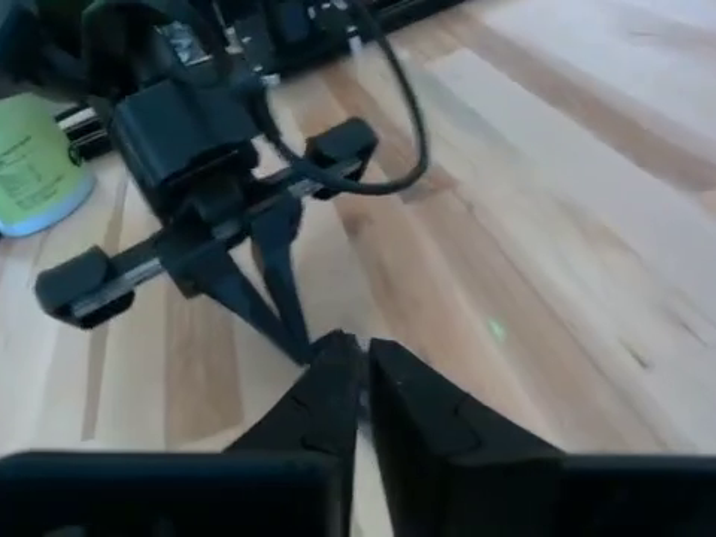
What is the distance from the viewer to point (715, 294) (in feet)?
0.77

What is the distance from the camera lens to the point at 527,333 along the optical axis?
243 millimetres

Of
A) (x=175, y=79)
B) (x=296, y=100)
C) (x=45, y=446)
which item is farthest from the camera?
(x=296, y=100)

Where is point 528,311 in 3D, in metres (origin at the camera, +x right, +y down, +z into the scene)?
(0.085, 0.021, 0.252)

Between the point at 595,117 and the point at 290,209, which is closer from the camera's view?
the point at 290,209

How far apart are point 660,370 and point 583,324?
0.117ft

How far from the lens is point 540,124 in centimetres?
35.7

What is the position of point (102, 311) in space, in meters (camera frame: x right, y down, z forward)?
(-0.135, 0.022, 0.244)

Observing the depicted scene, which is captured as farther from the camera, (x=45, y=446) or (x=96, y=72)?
(x=45, y=446)

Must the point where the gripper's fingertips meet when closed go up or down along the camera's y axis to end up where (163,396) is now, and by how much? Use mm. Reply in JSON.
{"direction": "down", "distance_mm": 55}

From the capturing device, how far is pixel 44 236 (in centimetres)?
43.8

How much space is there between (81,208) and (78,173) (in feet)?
0.11

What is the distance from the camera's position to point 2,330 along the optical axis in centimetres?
35.2

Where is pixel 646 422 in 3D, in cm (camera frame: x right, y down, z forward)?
(11.5, 6.2, 20.2)

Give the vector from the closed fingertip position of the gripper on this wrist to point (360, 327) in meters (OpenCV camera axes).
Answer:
(-0.001, 0.014, 0.161)

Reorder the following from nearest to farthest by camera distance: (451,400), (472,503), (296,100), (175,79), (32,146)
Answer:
(472,503) < (451,400) < (175,79) < (32,146) < (296,100)

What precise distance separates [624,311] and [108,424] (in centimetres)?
27.9

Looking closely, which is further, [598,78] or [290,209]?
[598,78]

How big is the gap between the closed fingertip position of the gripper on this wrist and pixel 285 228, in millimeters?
138

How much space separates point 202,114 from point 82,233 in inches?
11.95

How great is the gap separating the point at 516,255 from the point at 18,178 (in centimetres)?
42.0

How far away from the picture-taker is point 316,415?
0.07 m

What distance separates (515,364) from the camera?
23.3 cm

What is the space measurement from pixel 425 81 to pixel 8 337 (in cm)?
40.8

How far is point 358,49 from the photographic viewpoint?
0.53m

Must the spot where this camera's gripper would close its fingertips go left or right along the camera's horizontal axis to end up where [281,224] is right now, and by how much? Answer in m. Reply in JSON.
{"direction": "left", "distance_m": 0.039}

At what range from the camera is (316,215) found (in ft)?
1.15
